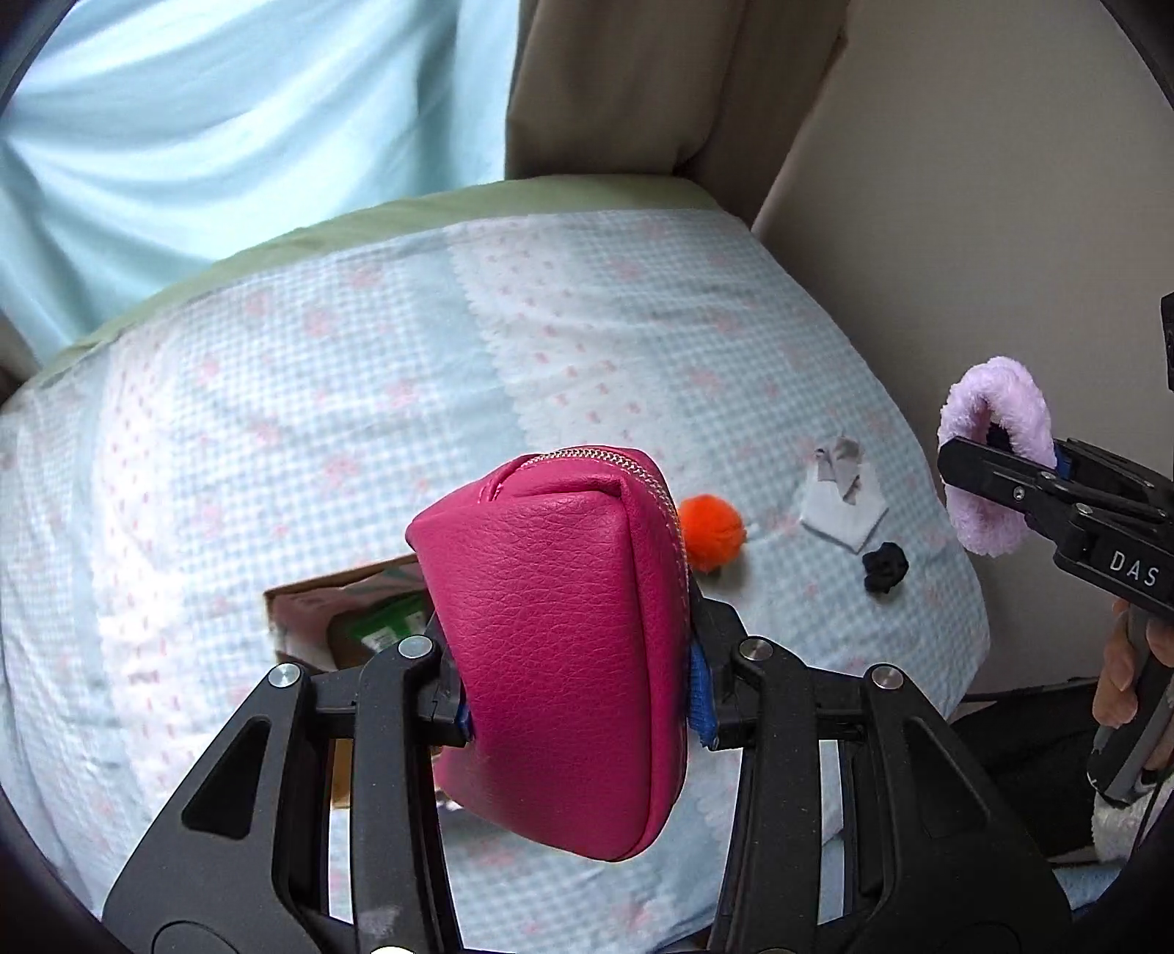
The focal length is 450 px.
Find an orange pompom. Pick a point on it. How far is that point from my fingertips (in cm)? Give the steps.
Where the fingertips would meet: at (587, 571), depth: about 13.1 cm
Orange pompom: at (712, 531), depth: about 39.9 cm
Forward = object depth - fingertip depth = 39.9 - 13.1 = 26.8 cm
Right of the fingertips: about 11.4 cm
Down from the fingertips: about 3.7 cm
Straight-line distance = sqrt(forward^2 + right^2 + down^2) = sqrt(26.8^2 + 11.4^2 + 3.7^2) = 29.4 cm
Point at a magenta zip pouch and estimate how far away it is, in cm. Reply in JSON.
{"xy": [566, 638], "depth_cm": 7.3}
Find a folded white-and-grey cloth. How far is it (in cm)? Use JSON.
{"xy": [841, 492], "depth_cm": 50.3}
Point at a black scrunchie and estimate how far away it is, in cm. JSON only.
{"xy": [883, 568], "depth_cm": 43.7}
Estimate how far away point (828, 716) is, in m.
0.063
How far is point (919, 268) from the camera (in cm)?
58.1
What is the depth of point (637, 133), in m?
0.653
